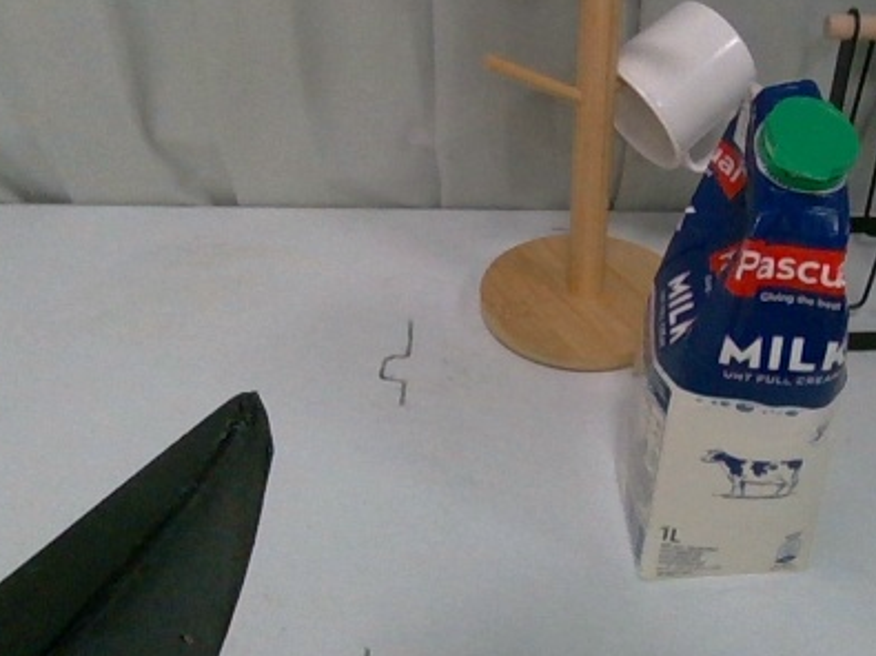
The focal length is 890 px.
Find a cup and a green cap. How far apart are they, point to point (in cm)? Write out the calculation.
Cup: at (684, 69), depth ≈ 46.9 cm
Green cap: at (808, 142), depth ≈ 28.2 cm
Gap in the image plane ≈ 5.5 cm
Depth gap = 46.9 − 28.2 = 18.7 cm
Distance = √(gap in the image plane² + depth gap²) = √(5.5² + 18.7²) = 19.5 cm
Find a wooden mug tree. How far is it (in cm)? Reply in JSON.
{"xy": [566, 293], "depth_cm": 53.6}
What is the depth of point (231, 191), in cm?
63.3
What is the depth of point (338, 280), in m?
0.567
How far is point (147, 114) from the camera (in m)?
0.587
